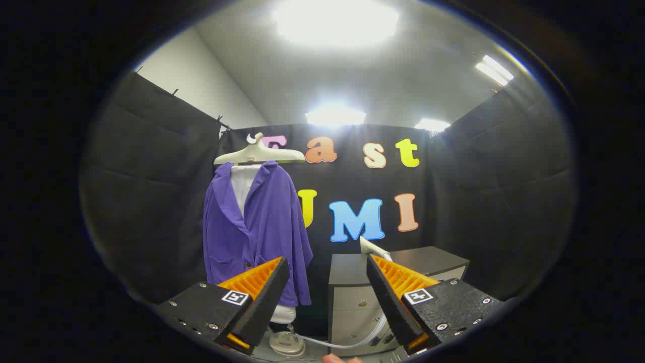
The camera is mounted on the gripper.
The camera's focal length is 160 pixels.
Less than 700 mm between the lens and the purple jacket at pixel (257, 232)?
yep
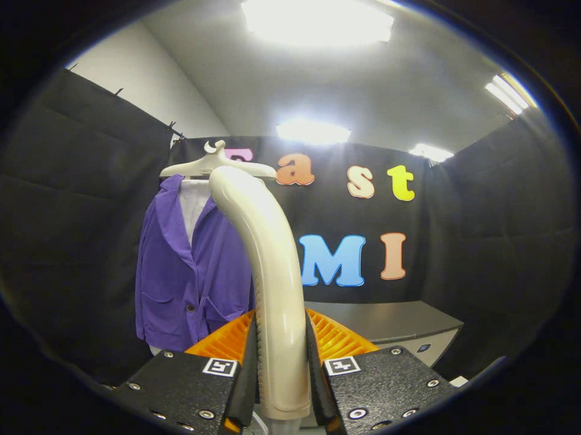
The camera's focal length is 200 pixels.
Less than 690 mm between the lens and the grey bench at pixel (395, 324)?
yep
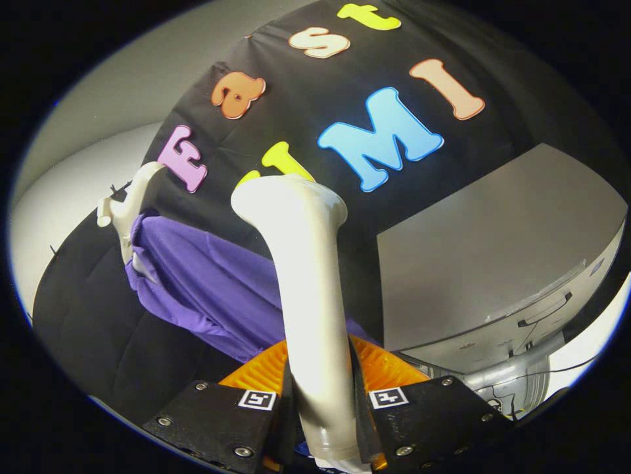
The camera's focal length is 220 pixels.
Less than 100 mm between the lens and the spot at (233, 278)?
nope
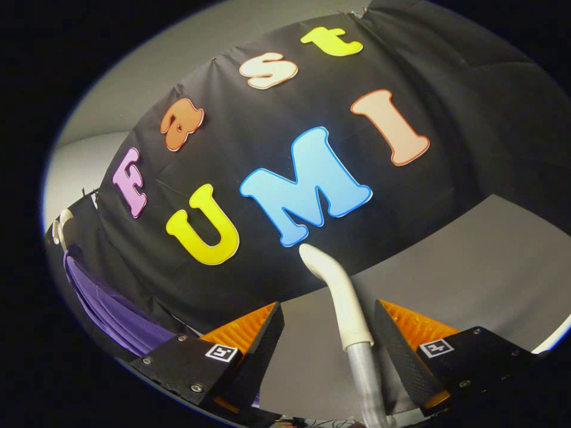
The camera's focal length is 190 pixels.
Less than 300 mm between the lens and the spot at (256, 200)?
nope
